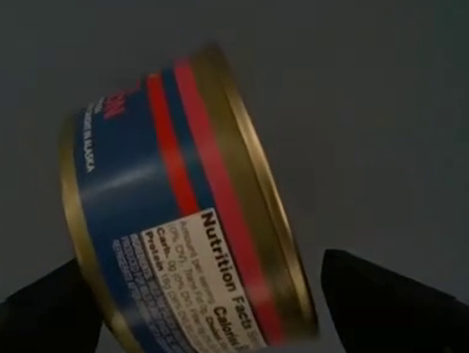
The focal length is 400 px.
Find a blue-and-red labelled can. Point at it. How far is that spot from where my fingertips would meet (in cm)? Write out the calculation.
Where the fingertips would meet: at (216, 266), depth ≈ 11.0 cm
Blue-and-red labelled can: at (189, 259), depth ≈ 7.9 cm
Forward = object depth − fingertip depth = 7.9 − 11.0 = -3.1 cm
Right of the fingertips ≈ -0.8 cm
Down from the fingertips ≈ -0.7 cm
Straight-line distance = √(forward² + right² + down²) = √((-3.1)² + (-0.8)² + (-0.7)²) = 3.3 cm
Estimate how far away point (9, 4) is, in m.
0.154
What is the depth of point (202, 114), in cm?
7.9
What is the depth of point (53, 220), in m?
0.166
